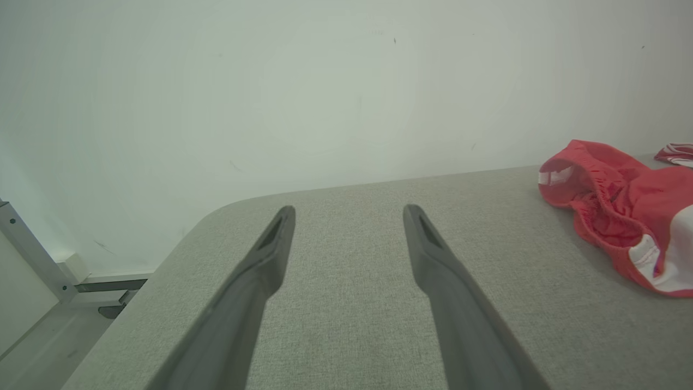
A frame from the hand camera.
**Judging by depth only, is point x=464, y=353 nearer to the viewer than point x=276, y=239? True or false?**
true

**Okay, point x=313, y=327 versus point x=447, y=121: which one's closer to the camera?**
point x=313, y=327

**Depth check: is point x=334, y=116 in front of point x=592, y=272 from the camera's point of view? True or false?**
false

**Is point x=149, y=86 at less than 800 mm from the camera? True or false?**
true

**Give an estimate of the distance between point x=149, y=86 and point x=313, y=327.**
662 mm

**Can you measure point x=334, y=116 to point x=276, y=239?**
566 mm

